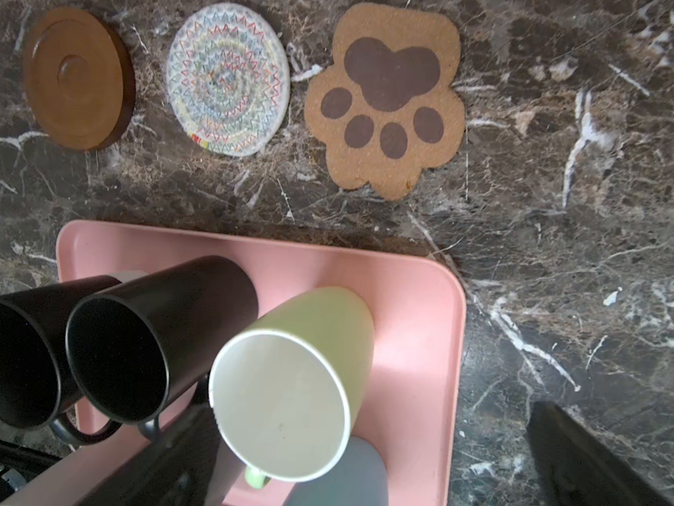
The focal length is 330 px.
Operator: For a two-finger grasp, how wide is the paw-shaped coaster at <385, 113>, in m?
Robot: about 0.114 m
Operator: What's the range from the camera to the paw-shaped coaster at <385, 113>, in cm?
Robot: about 23.6 cm
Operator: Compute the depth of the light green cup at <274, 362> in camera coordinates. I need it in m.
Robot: about 0.219 m
